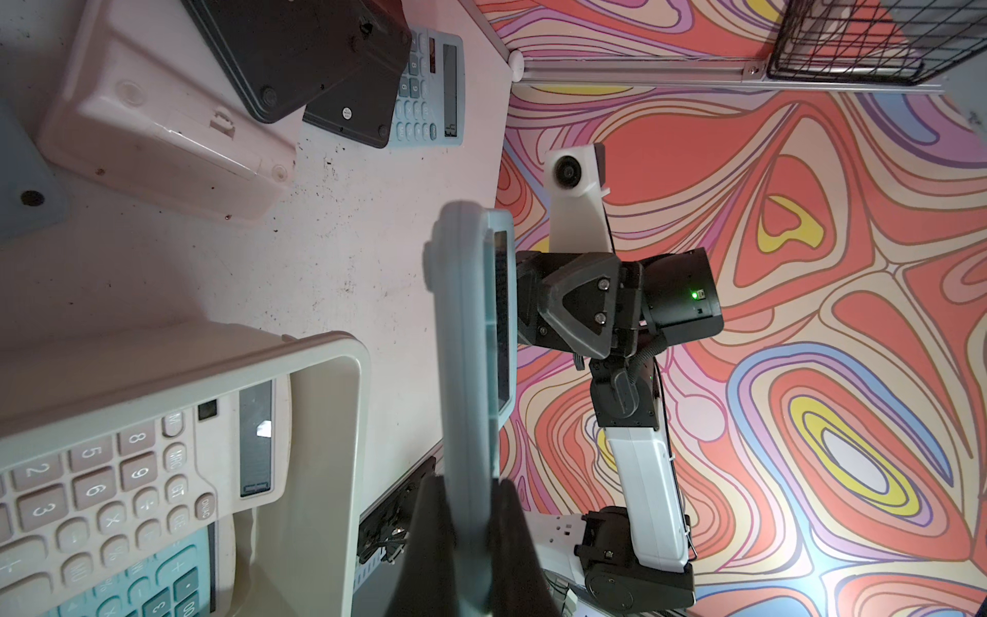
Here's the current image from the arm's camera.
lateral/vertical alignment correction for the calculator at (430, 106)
Reply in plain English. 0.083 metres to the left and 0.099 metres up, roughly.
Determine if the end effector, advanced 0.9 metres along its pointing direction, would still be short of the calculator at (430, 106). no
